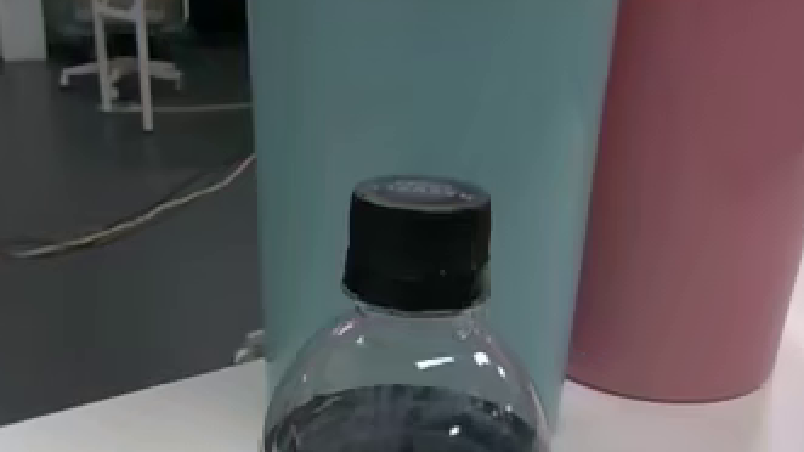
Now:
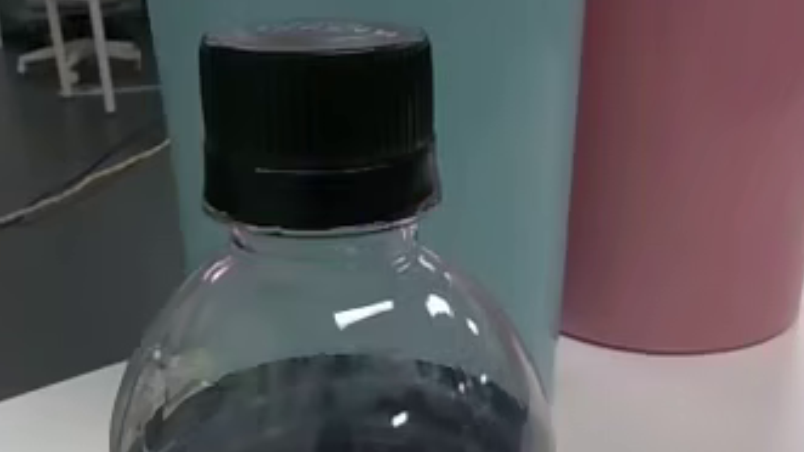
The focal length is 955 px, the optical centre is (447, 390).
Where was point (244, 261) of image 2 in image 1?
[361, 323]
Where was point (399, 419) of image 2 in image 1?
[454, 430]
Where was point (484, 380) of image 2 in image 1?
[508, 410]
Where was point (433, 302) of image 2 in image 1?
[479, 356]
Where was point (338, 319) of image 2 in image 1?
[419, 365]
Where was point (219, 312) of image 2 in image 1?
[347, 355]
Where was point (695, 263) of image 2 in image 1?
[683, 326]
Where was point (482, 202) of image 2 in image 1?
[508, 270]
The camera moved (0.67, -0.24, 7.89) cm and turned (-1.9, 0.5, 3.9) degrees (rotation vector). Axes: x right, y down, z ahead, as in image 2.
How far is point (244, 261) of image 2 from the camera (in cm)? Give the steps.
In image 1: (361, 323)
Lens distortion: small
With the camera's turn undone = (361, 323) rotated by (1.9, -0.5, -3.9) degrees = (347, 297)
Shift in x = 347 - 244 = 103 px
Pixels from centre = 347 - 447 = -100 px
Depth = (focal length * move right - pixels from centre * move ahead) / shift = (955 * 0.67 - (-100) * 7.89) / 103 = (639.85 - (-789)) / 103 = 1428.85 / 103 = 13.9 cm
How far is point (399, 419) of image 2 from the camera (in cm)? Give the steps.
In image 1: (454, 430)
Lens distortion: small
With the camera's turn undone = (454, 430) rotated by (1.9, -0.5, -3.9) degrees = (447, 398)
Shift in x = 447 - 399 = 48 px
Pixels from centre = 447 - 447 = 0 px
Depth = (focal length * move right - pixels from centre * move ahead) / shift = (955 * 0.67 - 0 * 7.89) / 48 = (639.85 - 0) / 48 = 639.85 / 48 = 13.3 cm
